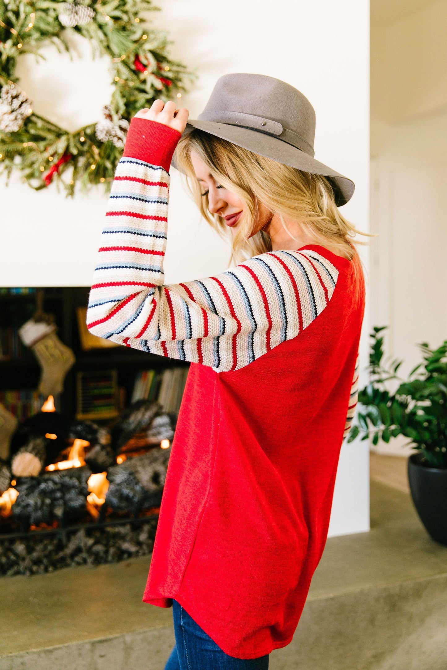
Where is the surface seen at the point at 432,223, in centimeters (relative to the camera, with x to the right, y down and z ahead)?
(130, -69, 332)

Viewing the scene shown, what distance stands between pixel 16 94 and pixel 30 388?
899 millimetres

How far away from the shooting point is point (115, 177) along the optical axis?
2.10 ft

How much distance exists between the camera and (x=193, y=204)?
1.77 metres

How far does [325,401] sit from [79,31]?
4.55ft

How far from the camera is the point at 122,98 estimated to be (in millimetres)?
1594

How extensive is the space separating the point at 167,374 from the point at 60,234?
599 millimetres

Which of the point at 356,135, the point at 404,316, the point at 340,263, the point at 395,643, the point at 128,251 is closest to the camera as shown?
the point at 128,251

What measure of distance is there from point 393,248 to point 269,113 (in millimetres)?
2840

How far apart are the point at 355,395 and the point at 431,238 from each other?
2612 millimetres

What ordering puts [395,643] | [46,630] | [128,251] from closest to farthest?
[128,251] → [46,630] → [395,643]

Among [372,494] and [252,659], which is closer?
[252,659]

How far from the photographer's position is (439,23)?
10.1 ft

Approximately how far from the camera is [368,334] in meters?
2.13

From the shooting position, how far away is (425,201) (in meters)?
3.33

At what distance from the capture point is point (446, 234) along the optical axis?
3279 mm

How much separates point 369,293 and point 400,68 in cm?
198

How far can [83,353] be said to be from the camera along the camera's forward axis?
181 cm

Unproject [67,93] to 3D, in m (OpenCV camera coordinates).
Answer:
(-0.47, -0.73, 1.62)

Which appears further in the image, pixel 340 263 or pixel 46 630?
pixel 46 630

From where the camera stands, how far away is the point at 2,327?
5.66ft

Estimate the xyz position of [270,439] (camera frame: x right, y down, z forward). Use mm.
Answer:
(66, 145, 744)

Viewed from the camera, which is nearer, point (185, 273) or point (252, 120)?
point (252, 120)
